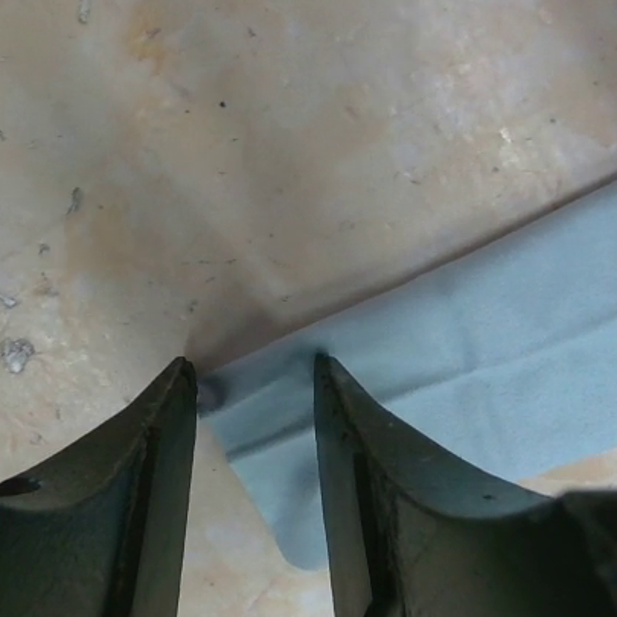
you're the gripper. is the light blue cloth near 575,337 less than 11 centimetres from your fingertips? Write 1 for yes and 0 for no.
1
